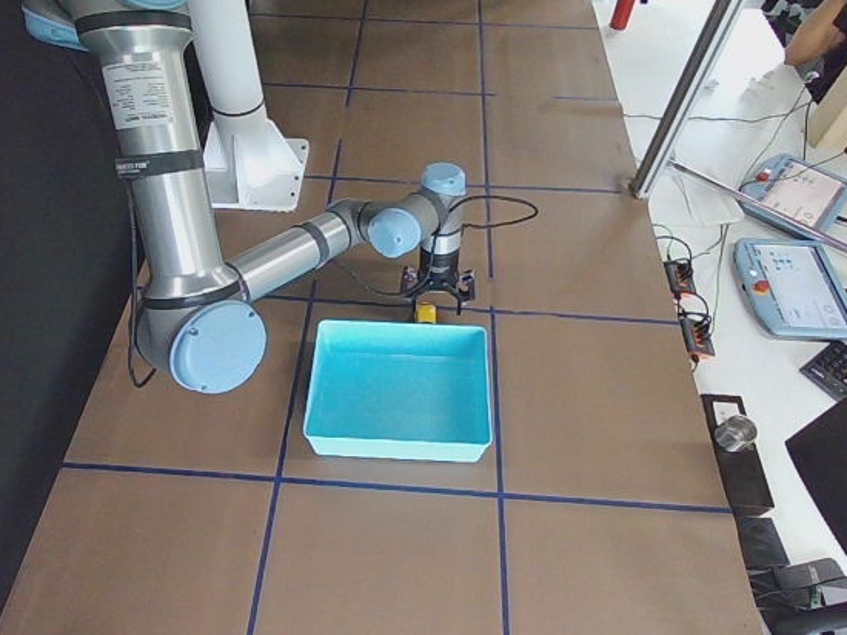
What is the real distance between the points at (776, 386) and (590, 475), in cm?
55.6
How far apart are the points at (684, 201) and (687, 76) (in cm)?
47.5
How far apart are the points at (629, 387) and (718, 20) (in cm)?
71.9
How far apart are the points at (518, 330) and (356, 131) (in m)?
0.766
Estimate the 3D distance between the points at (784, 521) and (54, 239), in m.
1.503
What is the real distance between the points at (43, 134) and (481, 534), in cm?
105.2
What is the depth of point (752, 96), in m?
1.869
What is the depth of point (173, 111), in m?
0.607
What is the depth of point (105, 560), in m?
0.948
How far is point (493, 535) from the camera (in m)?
0.968
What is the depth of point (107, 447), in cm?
105.9
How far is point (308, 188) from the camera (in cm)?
145.5
